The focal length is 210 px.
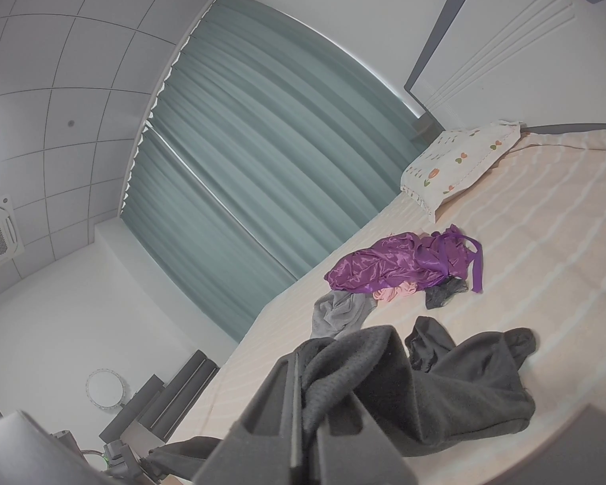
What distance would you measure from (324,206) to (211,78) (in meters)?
1.611

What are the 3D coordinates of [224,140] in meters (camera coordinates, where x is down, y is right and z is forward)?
(-0.935, -0.711, 1.707)

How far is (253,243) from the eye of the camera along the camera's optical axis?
2019 mm

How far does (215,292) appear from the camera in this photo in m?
2.479

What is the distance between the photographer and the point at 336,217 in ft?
5.594

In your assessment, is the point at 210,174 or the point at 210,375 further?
the point at 210,375

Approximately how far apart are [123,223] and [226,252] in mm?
2060

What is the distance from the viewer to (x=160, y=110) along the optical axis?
175.9 cm

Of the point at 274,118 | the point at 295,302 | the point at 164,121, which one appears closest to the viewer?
the point at 295,302

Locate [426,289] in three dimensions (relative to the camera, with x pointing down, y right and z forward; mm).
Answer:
(100, 268, 401)

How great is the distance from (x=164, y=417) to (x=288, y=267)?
220.3 cm

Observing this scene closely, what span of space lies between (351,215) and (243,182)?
1.015 m

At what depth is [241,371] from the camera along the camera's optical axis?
2.879ft

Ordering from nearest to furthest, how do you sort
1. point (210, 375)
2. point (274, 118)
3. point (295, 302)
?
point (295, 302)
point (274, 118)
point (210, 375)

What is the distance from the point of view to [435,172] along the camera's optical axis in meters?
0.632

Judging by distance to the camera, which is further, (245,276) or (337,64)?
(245,276)

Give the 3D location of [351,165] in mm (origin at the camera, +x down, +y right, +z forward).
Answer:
(-597, 379, 1526)

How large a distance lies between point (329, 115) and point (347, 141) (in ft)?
0.784

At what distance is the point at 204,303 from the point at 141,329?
3.200 ft

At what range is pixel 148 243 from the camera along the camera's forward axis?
101.07 inches

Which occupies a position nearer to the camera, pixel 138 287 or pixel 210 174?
pixel 210 174

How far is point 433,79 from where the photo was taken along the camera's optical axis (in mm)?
660

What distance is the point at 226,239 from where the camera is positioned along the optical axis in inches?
82.65
